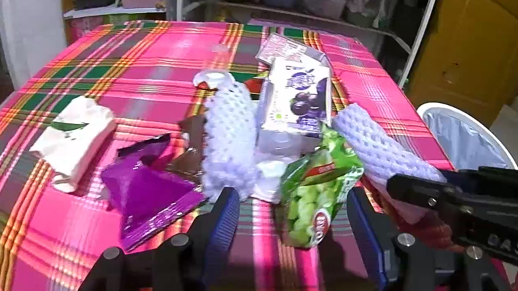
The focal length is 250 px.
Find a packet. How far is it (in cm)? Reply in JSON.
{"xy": [316, 183], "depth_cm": 12.7}
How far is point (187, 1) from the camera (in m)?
0.900
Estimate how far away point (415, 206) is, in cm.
14.9
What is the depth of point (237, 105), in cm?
18.8
